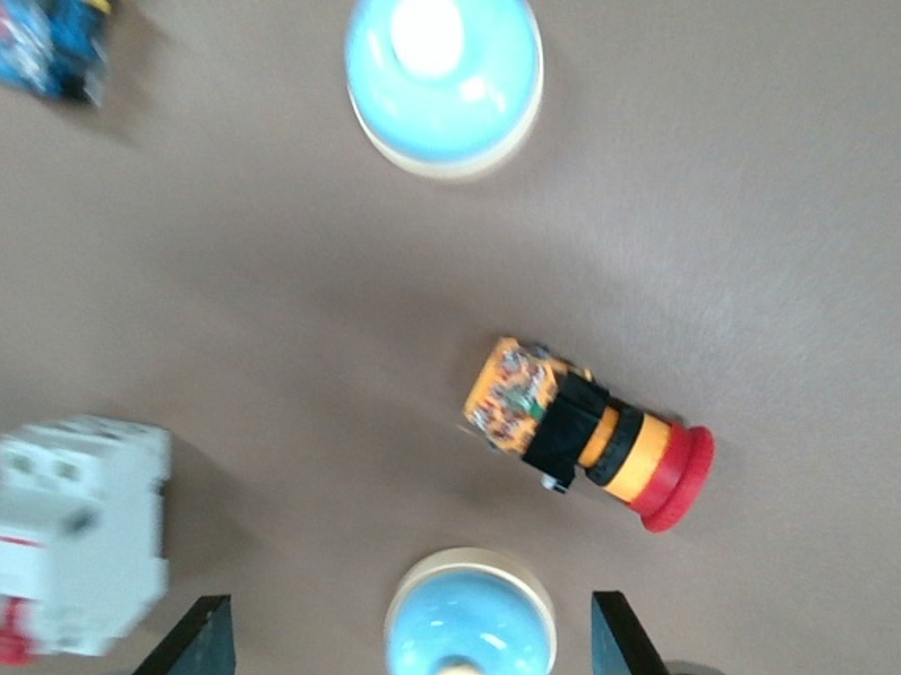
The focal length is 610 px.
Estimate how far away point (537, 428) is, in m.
0.194
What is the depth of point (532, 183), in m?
0.208
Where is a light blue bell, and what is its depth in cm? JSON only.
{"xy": [467, 636], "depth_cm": 20.3}
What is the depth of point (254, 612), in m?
0.252
